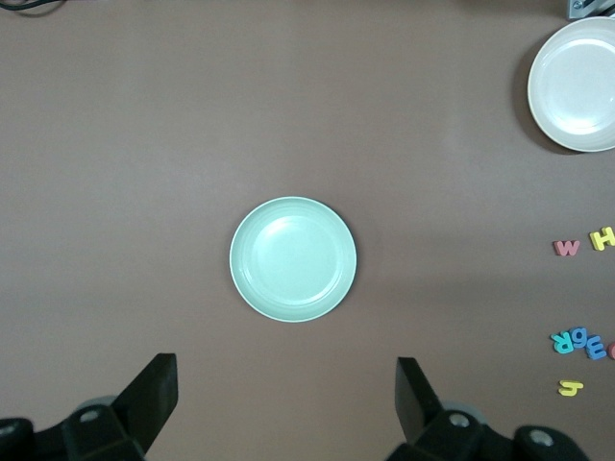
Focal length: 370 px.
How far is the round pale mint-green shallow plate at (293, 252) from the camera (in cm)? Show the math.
Real size ≈ 19.9 cm
Opposite edges: (230, 259), (356, 259)
Size in the image = 356 − 230 = 126 px
Depth = focal length × real size / size in the image = 370 × 19.9 / 126 = 58.4 cm
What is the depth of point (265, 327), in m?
0.620
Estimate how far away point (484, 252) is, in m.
0.606
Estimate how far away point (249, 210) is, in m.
0.607
